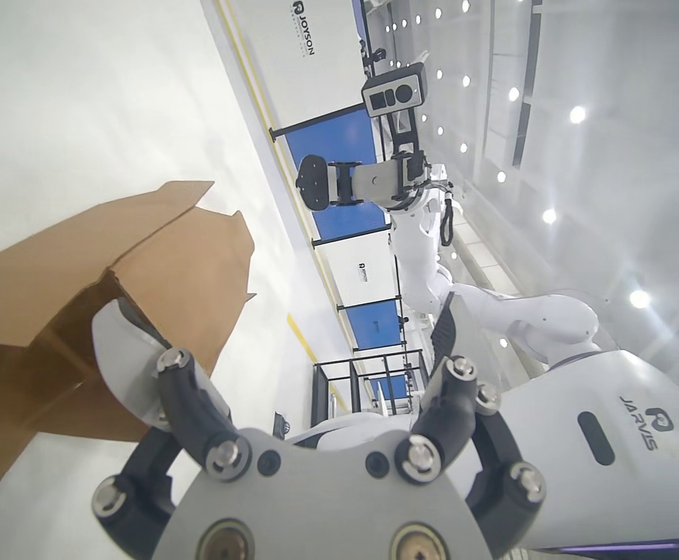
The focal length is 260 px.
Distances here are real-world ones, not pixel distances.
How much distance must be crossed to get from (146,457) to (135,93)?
294 millimetres

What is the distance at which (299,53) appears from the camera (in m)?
2.196

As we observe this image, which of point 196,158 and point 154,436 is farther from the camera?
point 196,158

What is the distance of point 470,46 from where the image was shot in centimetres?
453.9

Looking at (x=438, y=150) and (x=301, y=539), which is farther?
(x=438, y=150)

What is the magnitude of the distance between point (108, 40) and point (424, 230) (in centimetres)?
45.2

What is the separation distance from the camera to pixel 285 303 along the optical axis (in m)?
0.537

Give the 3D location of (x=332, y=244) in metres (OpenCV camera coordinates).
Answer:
(0.119, -0.574, 3.596)

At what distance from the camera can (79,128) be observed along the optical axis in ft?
0.530

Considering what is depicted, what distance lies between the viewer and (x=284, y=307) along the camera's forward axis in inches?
21.01

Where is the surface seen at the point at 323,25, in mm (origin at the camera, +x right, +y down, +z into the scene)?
(-5, -2218, 2040)

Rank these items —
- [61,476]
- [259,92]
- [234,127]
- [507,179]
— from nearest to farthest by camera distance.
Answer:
[61,476]
[234,127]
[259,92]
[507,179]

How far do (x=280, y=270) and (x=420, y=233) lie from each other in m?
0.289

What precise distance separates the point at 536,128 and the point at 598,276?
2.609 meters

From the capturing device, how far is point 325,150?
9.034 ft

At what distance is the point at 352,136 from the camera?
2634mm

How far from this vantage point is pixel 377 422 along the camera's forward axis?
52.4cm

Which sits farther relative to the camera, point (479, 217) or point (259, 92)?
point (479, 217)

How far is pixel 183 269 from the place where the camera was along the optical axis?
0.137 metres

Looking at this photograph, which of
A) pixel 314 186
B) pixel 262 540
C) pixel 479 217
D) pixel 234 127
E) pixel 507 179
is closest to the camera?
pixel 262 540

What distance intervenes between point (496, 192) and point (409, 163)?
21.272ft

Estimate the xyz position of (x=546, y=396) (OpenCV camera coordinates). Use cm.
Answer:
(35.0, 17.7, 37.9)

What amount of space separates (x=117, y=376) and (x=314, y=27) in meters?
2.997
